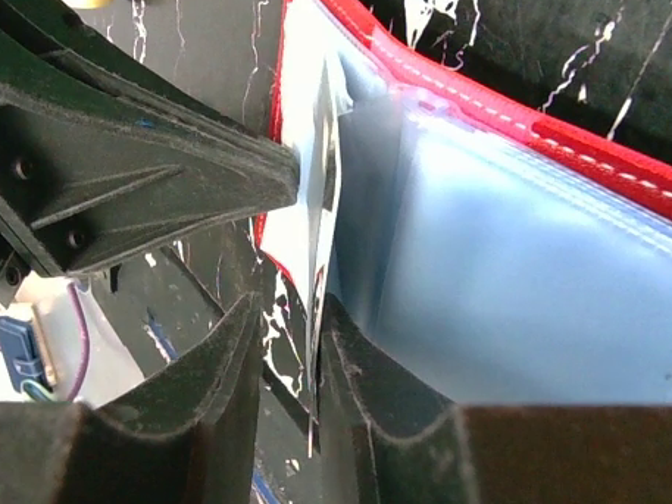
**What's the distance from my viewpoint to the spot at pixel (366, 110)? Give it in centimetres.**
Roughly 13.8 cm from the viewpoint.

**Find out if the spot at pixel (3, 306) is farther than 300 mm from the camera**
nope

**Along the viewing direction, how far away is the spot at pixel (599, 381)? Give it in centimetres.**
About 11.5 cm from the camera.

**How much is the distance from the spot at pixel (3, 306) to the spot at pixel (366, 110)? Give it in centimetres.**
About 12.1 cm.

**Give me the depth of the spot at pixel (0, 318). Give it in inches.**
Looks like 27.5 in.

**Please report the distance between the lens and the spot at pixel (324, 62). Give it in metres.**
The spot at pixel (324, 62) sits about 0.146 m away.

